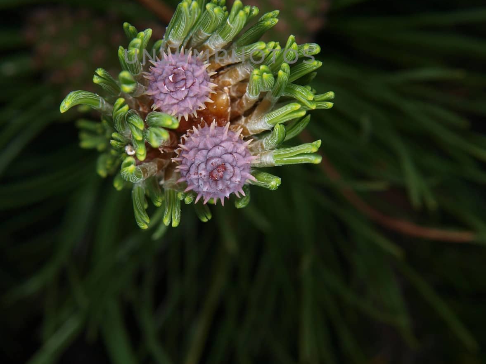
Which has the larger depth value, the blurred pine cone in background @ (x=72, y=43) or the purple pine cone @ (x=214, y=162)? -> The blurred pine cone in background.
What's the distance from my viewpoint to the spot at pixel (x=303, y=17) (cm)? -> 14.5 centimeters.
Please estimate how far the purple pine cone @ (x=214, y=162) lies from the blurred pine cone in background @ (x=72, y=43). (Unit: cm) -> 6.6 centimeters.
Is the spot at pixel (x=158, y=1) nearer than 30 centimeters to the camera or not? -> Yep.
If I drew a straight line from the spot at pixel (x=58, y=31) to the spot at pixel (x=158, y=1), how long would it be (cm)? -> 1.7 centimeters.
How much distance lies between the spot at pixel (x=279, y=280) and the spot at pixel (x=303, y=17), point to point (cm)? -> 4.3 centimeters.
